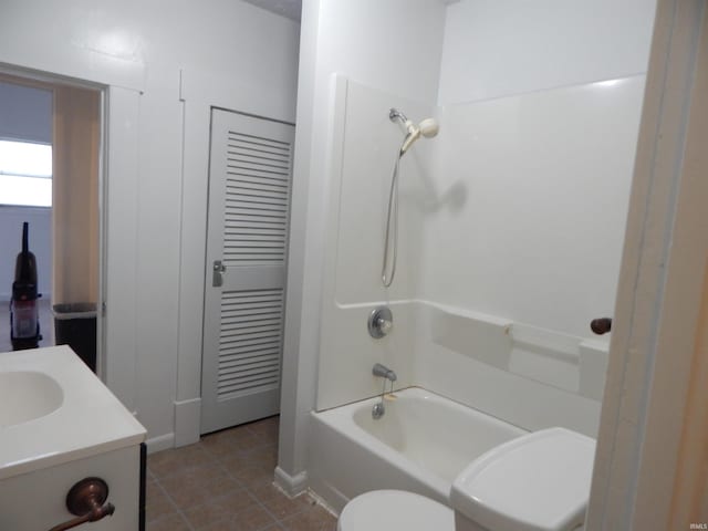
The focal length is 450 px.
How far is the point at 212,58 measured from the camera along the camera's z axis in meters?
2.34

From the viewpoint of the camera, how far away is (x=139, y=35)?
2.10m

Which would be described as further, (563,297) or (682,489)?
(563,297)

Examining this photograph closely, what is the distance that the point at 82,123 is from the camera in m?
3.21

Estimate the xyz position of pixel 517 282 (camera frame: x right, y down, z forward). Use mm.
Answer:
(746, 78, 2055)

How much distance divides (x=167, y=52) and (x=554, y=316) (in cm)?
219

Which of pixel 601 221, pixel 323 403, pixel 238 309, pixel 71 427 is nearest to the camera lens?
pixel 71 427

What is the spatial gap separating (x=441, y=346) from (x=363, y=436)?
675 mm

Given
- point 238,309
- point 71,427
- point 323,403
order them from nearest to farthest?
point 71,427
point 323,403
point 238,309

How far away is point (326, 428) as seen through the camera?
201 centimetres

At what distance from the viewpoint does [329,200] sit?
1.99 meters

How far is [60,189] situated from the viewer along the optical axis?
3201 mm

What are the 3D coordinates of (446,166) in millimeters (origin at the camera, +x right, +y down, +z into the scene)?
(479, -514, 2332)

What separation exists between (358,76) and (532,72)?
0.78 m

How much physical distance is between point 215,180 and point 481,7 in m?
1.61

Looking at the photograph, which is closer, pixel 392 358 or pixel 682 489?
pixel 682 489

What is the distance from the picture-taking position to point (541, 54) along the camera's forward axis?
1.98 metres

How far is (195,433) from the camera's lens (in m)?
2.53

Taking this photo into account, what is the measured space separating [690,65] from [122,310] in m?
2.34

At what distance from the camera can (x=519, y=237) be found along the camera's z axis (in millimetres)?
2039

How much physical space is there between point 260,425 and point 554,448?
6.60ft

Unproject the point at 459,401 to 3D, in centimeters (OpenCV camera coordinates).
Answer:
(53, 69, 227)
